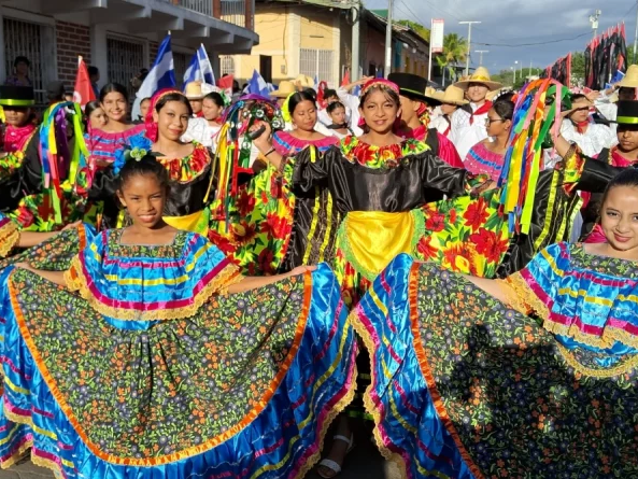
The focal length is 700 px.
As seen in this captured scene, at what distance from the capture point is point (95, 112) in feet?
23.5

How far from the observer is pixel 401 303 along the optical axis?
3.22 m

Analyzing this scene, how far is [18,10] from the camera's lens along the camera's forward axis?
10.2 metres

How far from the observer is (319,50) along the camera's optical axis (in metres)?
28.4

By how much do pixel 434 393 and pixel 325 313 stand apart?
63 centimetres

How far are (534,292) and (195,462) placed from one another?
164 centimetres

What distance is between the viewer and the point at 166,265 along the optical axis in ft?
10.6

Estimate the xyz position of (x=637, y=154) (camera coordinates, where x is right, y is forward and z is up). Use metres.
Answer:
(2.10, 4.62, 0.56)

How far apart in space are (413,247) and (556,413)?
1451 mm

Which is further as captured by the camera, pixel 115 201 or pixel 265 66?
pixel 265 66

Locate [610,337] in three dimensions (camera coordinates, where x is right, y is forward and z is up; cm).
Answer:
(118, 285, -40)

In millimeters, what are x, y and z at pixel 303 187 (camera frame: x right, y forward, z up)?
(-94, 4363, 321)

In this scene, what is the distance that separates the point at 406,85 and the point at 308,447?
2910mm

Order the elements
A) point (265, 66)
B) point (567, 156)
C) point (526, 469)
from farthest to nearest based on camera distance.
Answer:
point (265, 66) > point (567, 156) > point (526, 469)

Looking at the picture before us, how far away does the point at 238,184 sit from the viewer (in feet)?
16.1

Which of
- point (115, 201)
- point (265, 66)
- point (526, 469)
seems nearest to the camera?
point (526, 469)

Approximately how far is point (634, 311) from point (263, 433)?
1.66 m

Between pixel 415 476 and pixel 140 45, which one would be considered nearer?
pixel 415 476

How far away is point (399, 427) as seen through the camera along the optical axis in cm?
320

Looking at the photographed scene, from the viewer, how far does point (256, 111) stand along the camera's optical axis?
4.62 metres

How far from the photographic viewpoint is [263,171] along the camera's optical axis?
5.05 m

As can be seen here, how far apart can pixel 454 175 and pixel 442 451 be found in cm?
167
